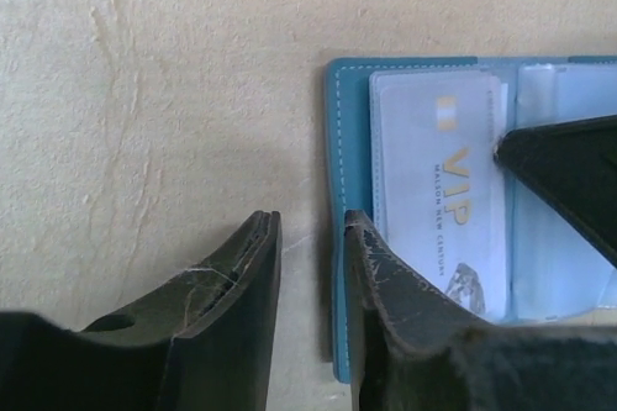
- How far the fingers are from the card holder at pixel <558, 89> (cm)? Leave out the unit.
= 10.8
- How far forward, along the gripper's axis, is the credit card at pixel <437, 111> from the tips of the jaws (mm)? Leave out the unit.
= 42
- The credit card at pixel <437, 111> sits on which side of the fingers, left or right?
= right
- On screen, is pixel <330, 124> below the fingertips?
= no
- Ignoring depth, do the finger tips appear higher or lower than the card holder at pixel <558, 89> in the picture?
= lower
